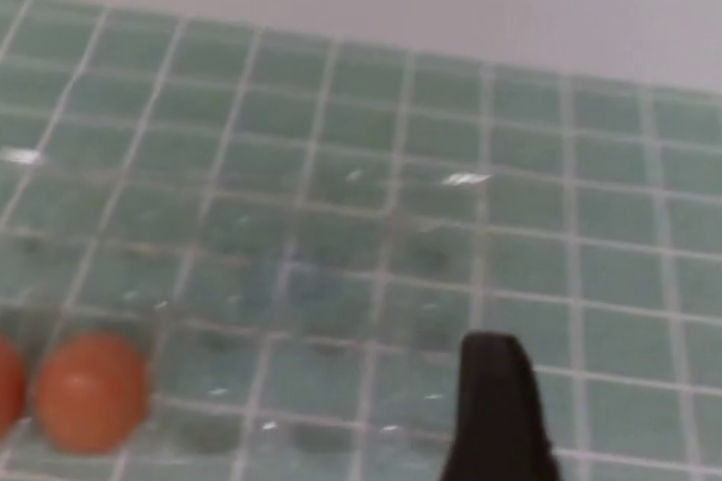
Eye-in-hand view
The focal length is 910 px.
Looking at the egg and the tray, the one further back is the tray.
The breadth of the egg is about 1.7 inches.
